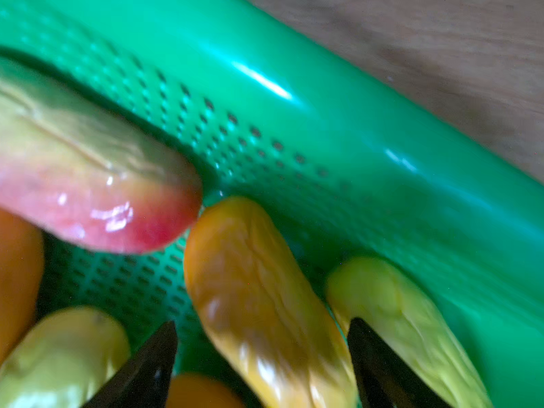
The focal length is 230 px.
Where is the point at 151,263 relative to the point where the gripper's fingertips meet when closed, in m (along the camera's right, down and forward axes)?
(-0.065, -0.018, 0.034)

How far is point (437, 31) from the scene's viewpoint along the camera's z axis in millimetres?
157

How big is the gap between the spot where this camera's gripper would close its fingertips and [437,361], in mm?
78

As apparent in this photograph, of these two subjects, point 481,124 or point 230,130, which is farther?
point 481,124

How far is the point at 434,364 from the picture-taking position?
10.3 cm

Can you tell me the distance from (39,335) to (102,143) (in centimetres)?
8.9

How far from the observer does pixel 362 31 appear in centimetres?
15.0

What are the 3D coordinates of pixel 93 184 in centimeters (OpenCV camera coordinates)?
(-6.5, -0.7, 7.8)

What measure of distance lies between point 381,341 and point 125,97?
0.123 meters

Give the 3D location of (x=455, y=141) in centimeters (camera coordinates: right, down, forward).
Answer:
(5.0, -1.6, 6.6)

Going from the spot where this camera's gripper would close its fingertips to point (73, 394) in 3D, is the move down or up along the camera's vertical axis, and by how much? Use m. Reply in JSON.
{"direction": "down", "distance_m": 0.022}

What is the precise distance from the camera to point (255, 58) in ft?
0.187

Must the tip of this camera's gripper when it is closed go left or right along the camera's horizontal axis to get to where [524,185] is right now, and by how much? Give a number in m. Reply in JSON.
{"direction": "right", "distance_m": 0.077}

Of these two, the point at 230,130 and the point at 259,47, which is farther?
the point at 230,130

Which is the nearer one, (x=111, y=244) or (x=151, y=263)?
(x=111, y=244)

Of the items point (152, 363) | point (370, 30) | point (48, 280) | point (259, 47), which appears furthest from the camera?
point (370, 30)

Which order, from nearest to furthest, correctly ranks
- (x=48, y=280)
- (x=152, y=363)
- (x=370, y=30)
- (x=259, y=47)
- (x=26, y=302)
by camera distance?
1. (x=259, y=47)
2. (x=152, y=363)
3. (x=26, y=302)
4. (x=48, y=280)
5. (x=370, y=30)

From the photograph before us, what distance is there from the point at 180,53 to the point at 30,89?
61 mm

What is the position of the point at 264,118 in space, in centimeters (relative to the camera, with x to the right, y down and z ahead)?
(-0.2, -2.5, 7.0)

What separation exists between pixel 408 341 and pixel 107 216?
0.132 meters

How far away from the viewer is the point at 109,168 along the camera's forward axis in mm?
80

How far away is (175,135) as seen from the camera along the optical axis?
9.3 centimetres

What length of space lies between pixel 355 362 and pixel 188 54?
0.111 meters

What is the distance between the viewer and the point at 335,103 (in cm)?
6.1

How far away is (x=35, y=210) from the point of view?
7.8cm

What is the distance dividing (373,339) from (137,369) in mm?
78

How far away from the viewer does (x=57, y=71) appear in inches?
3.17
